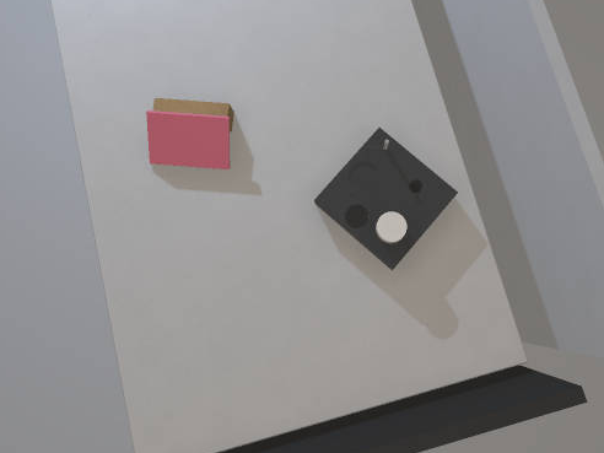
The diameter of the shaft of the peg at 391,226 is 46 mm.
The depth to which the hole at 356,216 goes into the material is 17 mm.
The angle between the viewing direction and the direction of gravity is 8 deg.
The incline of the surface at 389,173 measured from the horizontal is 0 deg.
